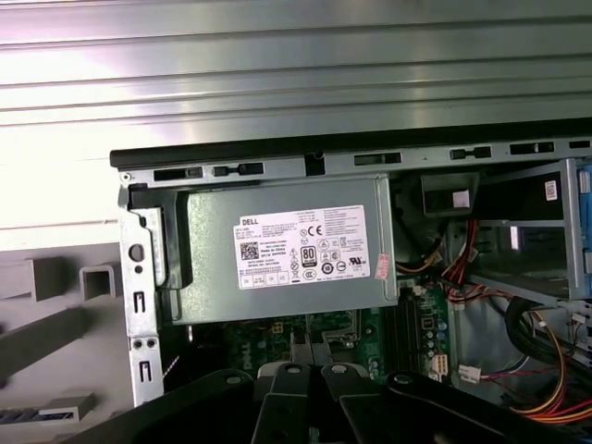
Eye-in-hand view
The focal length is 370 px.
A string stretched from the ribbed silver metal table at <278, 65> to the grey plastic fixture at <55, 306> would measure 0.327m.
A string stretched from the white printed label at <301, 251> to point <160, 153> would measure 0.096m.
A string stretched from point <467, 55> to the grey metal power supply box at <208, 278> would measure 0.349m.
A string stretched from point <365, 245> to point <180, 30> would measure 0.300m.
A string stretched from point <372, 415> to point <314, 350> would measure 0.061m.
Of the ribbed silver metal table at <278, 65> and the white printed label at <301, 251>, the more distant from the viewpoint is the ribbed silver metal table.
